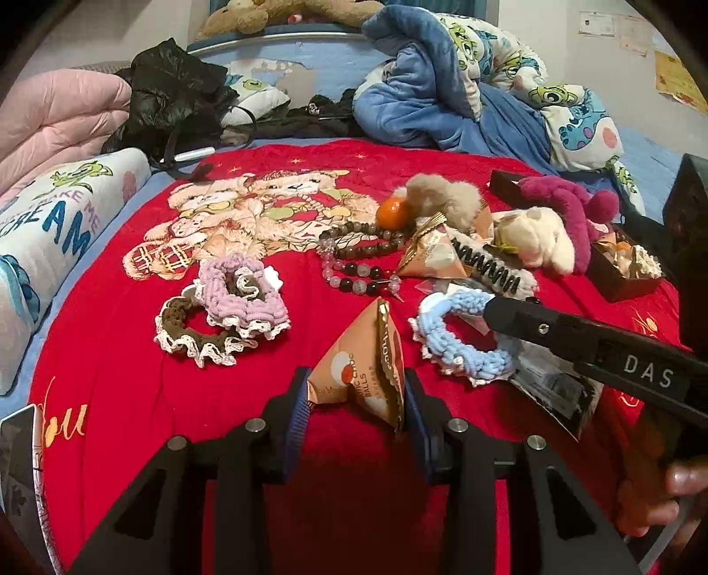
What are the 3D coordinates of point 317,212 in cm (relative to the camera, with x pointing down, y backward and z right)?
(-9.9, -28.7, -4.1)

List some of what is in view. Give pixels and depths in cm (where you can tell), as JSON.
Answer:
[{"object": "red blanket", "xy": [133, 363], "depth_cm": 12.2}, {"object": "pink scrunchie", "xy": [241, 287], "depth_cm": 15.0}, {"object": "orange pyramid snack packet", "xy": [361, 367], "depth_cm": 11.2}, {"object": "brown scrunchie", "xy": [199, 338], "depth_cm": 12.8}, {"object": "black box", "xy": [620, 270]}, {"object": "orange ball", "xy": [392, 212], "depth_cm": 24.8}]

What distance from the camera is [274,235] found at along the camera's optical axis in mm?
236

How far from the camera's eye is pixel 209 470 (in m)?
0.06

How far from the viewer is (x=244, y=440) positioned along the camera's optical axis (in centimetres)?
6.9

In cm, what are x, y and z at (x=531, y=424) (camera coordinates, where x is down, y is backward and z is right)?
(6.8, -11.5, 9.8)

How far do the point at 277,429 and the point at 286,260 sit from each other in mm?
153

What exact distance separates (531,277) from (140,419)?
0.28 m

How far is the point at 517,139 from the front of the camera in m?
0.67

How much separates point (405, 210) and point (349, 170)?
255mm

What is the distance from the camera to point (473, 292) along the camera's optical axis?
0.525ft

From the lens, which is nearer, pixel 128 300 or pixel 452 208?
pixel 128 300

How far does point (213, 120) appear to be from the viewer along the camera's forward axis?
60.5 cm

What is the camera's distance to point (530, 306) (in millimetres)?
120

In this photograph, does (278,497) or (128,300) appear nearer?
(278,497)

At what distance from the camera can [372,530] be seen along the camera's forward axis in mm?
81

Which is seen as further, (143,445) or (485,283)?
(485,283)

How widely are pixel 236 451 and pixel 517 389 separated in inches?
5.79
